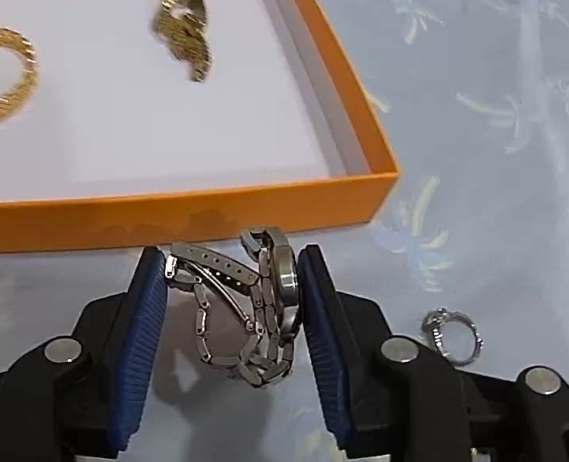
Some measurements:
distance camera to the surface at (69, 68) (inches) = 7.7
straight-line distance the surface at (330, 207) to the surface at (59, 333) (inches) = 3.9
excess range of the surface at (330, 207) relative to the surface at (59, 333) (inches) = 1.1
the surface at (141, 364) range from camera (inches) = 3.6
range to the surface at (502, 273) (inches) = 7.3
